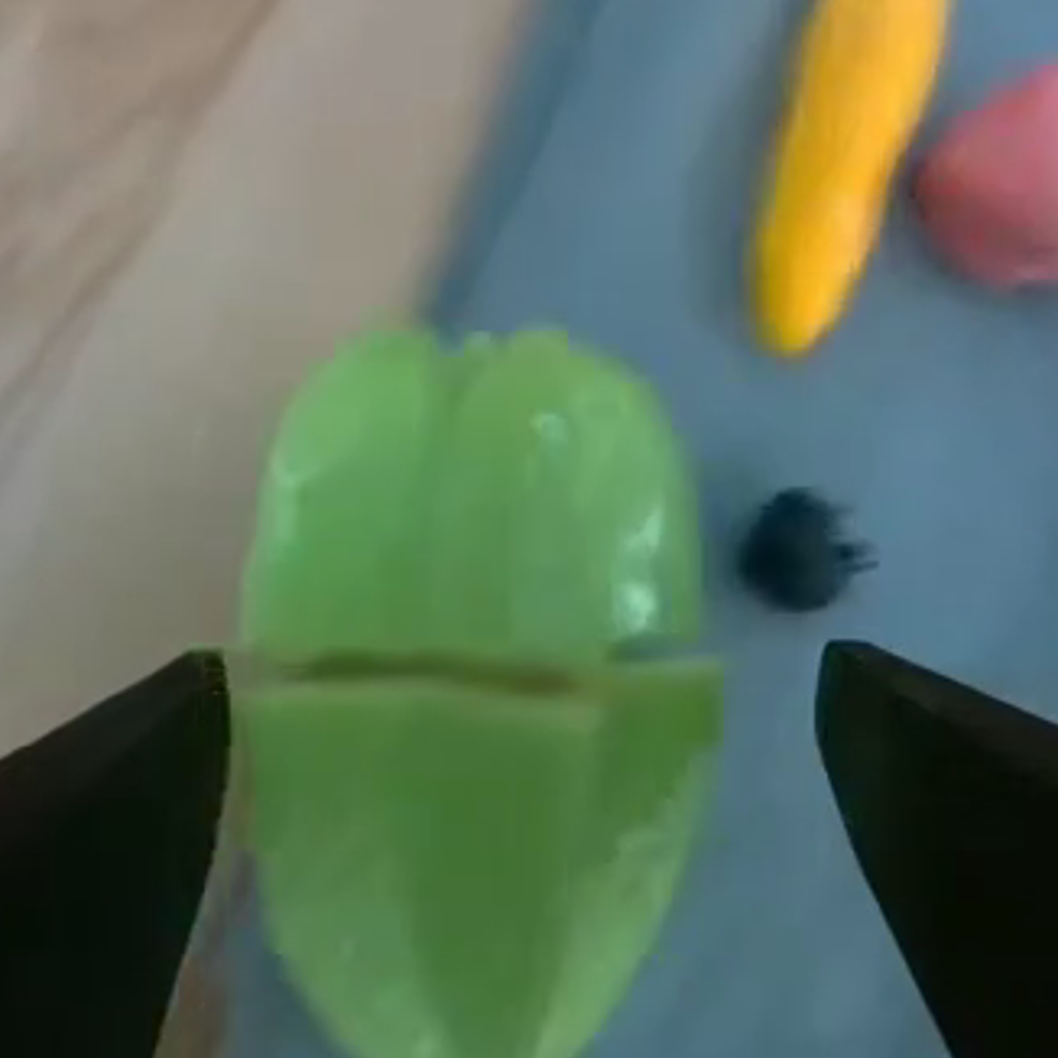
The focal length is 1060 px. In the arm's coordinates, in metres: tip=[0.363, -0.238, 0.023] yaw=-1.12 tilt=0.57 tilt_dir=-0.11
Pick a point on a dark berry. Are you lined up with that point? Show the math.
Dark berry: pixel (796, 559)
Going straight down, the gripper lands at: (520, 692)
Error right in the picture ≈ 0.043 m
Error up in the picture ≈ 0.016 m
Picture right, in the arm's axes = (cos(yaw), sin(yaw)) = (cos(-1.12), sin(-1.12)) = (0.436, -0.900)
Picture up, in the arm's axes = (-sin(yaw), cos(yaw)) = (0.900, 0.436)
Move = error right · picture right + error up · picture up = 0.043 · (0.436, -0.900) + 0.016 · (0.900, 0.436) = (0.033, -0.032) m
New position = tip + move = (0.363, -0.238) + (0.033, -0.032) = (0.396, -0.270) m
Length of the move = √(0.033² + (-0.032)²) = 0.046 m
Lined up (within 0.02 m)? 0.046 ≥ 0.02, so no
